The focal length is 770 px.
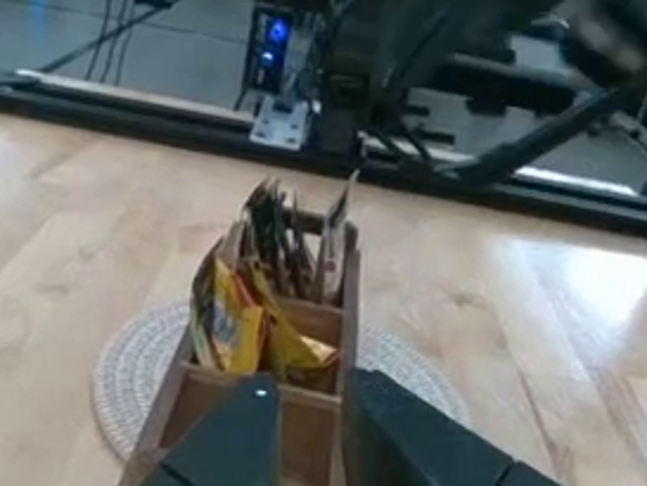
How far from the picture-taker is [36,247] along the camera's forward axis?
1.608ft

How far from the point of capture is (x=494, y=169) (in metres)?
0.746

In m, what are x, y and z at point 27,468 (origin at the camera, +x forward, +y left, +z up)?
(0.317, 0.128, -0.097)

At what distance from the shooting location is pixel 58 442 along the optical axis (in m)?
0.336

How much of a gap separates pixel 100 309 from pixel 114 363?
54 millimetres

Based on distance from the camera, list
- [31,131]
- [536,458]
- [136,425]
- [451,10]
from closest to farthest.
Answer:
1. [451,10]
2. [136,425]
3. [536,458]
4. [31,131]

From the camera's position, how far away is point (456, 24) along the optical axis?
0.309 meters

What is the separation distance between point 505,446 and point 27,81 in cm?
59.0

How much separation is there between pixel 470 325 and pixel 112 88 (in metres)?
0.478

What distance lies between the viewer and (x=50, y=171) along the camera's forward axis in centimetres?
60.4

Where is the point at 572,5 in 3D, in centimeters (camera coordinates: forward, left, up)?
(31.5, -9.6, 9.3)

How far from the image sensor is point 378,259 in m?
0.583

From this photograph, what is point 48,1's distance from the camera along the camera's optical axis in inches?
178.31

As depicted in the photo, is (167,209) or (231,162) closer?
(167,209)

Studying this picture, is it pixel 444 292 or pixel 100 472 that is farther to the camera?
pixel 444 292

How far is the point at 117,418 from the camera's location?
0.359 m

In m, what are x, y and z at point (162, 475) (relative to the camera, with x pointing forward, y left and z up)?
(0.071, 0.015, -0.022)

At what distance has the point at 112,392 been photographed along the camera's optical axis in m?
0.374

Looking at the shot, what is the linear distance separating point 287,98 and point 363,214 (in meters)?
0.187

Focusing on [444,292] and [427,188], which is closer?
[444,292]

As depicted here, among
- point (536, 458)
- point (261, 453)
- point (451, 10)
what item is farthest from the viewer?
point (536, 458)

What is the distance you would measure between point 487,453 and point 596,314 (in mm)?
529

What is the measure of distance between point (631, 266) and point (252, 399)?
0.643m
